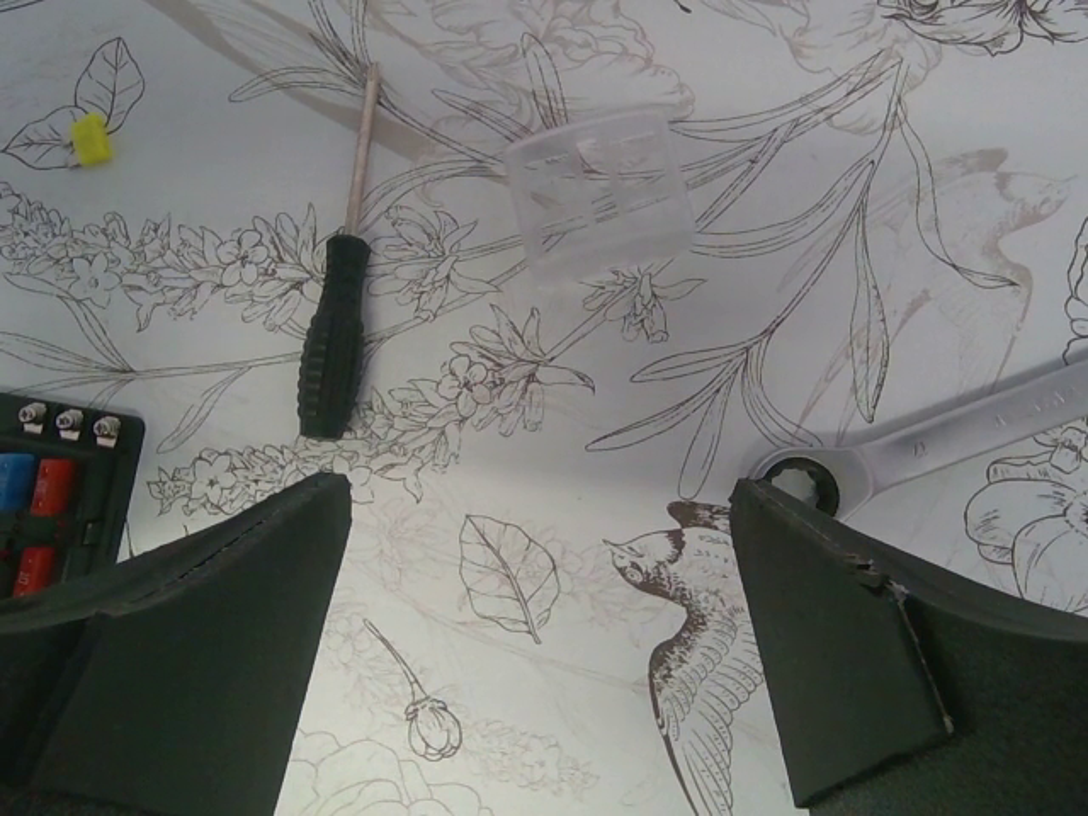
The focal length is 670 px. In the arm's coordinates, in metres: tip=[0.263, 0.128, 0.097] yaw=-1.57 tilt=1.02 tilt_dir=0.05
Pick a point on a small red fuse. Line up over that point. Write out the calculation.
Small red fuse: at (55, 485)
Going straight down, the gripper lands at: (554, 496)
Gap right in the image: about -0.171 m
Gap up in the image: about 0.004 m
Image right, in the arm's axes = (cos(yaw), sin(yaw)) = (cos(-1.57), sin(-1.57)) = (0.001, -1.000)
Image up, in the arm's axes = (-sin(yaw), cos(yaw)) = (1.000, 0.001)
Move = gap right * image right + gap up * image up = -0.171 * (0.001, -1.000) + 0.004 * (1.000, 0.001) = (0.004, 0.171) m
Target = tip + move = (0.263, 0.128) + (0.004, 0.171) = (0.267, 0.299) m
Length of the move = sqrt(0.004^2 + 0.171^2) = 0.171 m
Lined up before the move (within 0.02 m)? 0.171 >= 0.02, so no
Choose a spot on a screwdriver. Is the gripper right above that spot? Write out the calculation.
Screwdriver: at (330, 373)
Going straight down, the gripper lands at: (554, 496)
Gap right in the image: about -0.077 m
Gap up in the image: about 0.043 m
Image right, in the arm's axes = (cos(yaw), sin(yaw)) = (cos(-1.57), sin(-1.57)) = (0.001, -1.000)
Image up, in the arm's axes = (-sin(yaw), cos(yaw)) = (1.000, 0.001)
Move = gap right * image right + gap up * image up = -0.077 * (0.001, -1.000) + 0.043 * (1.000, 0.001) = (0.043, 0.077) m
Target = tip + move = (0.263, 0.128) + (0.043, 0.077) = (0.306, 0.205) m
Length of the move = sqrt(0.043^2 + 0.077^2) = 0.088 m
Lined up (within 0.02 m)? 0.088 >= 0.02, so no
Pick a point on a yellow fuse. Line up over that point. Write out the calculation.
Yellow fuse: at (89, 131)
Going straight down, the gripper lands at: (554, 496)
Gap right in the image: about -0.187 m
Gap up in the image: about 0.146 m
Image right, in the arm's axes = (cos(yaw), sin(yaw)) = (cos(-1.57), sin(-1.57)) = (0.001, -1.000)
Image up, in the arm's axes = (-sin(yaw), cos(yaw)) = (1.000, 0.001)
Move = gap right * image right + gap up * image up = -0.187 * (0.001, -1.000) + 0.146 * (1.000, 0.001) = (0.146, 0.187) m
Target = tip + move = (0.263, 0.128) + (0.146, 0.187) = (0.409, 0.315) m
Length of the move = sqrt(0.146^2 + 0.187^2) = 0.237 m
Lined up before the move (within 0.02 m)? 0.237 >= 0.02, so no
